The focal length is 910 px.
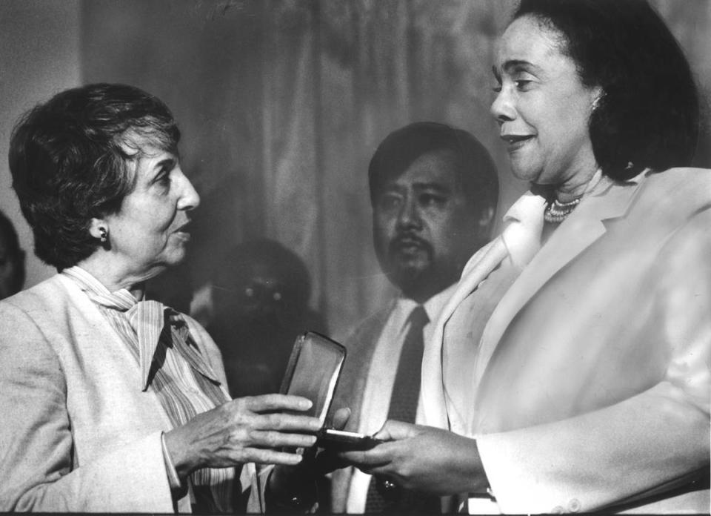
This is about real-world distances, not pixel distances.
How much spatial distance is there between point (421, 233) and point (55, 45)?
55.3 inches

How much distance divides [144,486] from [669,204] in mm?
1752

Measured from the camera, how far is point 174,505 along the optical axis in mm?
2568

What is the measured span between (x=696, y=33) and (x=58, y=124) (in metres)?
2.04

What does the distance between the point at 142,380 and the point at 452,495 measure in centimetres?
97

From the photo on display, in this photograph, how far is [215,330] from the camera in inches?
118

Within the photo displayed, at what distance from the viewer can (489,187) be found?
2.95m

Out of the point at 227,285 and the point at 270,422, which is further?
the point at 227,285

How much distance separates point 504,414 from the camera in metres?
2.73

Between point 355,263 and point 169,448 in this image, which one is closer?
point 169,448

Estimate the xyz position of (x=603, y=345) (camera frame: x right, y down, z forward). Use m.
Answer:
(0.73, 0.26, 2.69)

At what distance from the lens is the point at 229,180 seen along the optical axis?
3.05 m

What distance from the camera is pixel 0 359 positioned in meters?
2.56

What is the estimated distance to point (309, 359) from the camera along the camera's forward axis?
2680mm

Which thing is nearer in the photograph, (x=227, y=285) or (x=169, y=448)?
(x=169, y=448)

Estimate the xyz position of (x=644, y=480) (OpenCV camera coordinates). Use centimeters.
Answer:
(82, 63, 258)

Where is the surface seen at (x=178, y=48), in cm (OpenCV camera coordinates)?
(-60, -71, 310)

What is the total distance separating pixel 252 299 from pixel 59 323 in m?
0.64

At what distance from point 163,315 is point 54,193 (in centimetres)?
49

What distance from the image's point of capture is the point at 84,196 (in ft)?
8.93

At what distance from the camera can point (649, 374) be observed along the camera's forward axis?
2631mm
